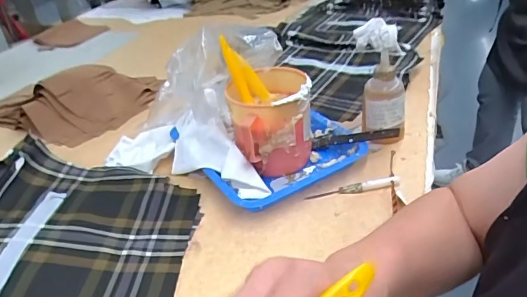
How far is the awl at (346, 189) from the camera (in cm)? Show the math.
Endpoints: (305, 197), (400, 181)
Real span ≈ 12.7 cm
Span in pixels = √((400 − 305)² + (197 − 181)²) = 96 px
Focal length ≈ 420 px
Depth = focal length × real span ÷ span in pixels = 420 × 12.7 ÷ 96 = 55.6 cm
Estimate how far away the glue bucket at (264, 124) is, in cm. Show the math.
Endpoints: (272, 66), (272, 177)
Real span ≈ 16.0 cm
Span in pixels = 177 − 66 = 111 px
Depth = focal length × real span ÷ span in pixels = 420 × 16.0 ÷ 111 = 60.5 cm
